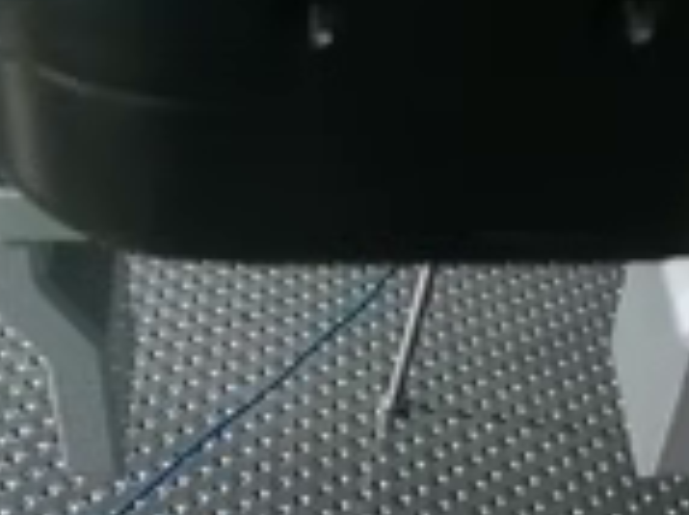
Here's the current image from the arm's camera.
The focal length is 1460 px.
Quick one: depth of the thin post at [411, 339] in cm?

75.6 cm

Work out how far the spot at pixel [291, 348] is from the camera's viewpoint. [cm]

80.6 cm

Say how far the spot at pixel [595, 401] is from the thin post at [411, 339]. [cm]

12.9 cm

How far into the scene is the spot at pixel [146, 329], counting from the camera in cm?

79.5 cm

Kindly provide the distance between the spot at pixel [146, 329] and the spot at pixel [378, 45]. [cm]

71.7 cm

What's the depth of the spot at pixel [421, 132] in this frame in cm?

9.4 cm

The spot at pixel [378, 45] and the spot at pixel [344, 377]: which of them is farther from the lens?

the spot at pixel [344, 377]

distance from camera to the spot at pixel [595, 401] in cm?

82.1 cm

